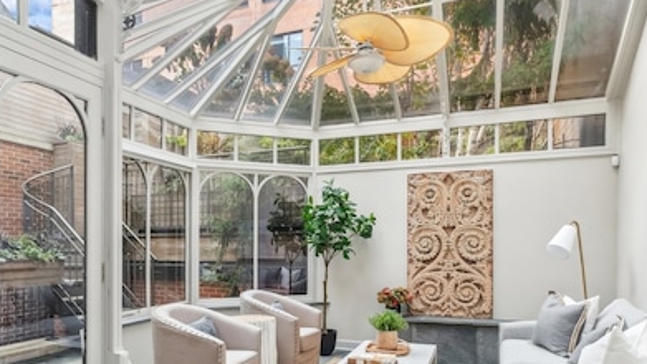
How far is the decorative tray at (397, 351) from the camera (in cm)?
419.1
